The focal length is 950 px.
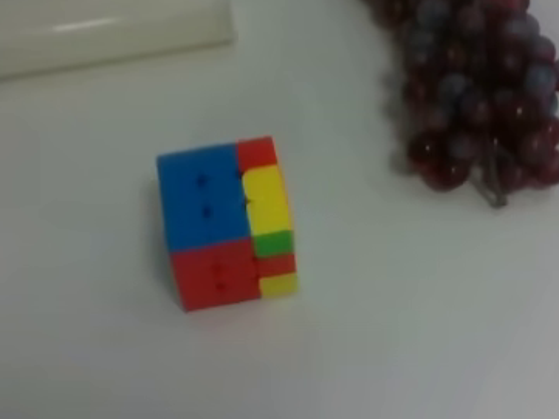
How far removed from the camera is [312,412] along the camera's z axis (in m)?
0.416

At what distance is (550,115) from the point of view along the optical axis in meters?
0.459

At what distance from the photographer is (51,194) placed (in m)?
0.498

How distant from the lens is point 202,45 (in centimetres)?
54.8

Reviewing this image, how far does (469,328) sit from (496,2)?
0.568 feet

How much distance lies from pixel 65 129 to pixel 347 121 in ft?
0.506

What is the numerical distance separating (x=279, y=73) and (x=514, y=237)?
16.5 centimetres

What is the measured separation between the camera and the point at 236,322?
1.458 ft

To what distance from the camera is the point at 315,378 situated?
1.394ft

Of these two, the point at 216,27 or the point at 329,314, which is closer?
the point at 329,314

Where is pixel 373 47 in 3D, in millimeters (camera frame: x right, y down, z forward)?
(54, -93, 542)

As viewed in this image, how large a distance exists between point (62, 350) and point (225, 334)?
0.246 feet

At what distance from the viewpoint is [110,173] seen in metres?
0.503

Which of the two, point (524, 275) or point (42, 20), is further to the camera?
point (42, 20)

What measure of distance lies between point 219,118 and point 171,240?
13.1 centimetres

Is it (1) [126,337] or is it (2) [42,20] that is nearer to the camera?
(1) [126,337]

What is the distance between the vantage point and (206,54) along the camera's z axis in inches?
21.60

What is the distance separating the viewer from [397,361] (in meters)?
0.427

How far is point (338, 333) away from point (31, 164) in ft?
0.632

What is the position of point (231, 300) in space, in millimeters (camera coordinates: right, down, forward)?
(-22, 43, 446)

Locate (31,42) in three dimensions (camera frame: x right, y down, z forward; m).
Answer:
(-0.137, -0.093, 0.530)
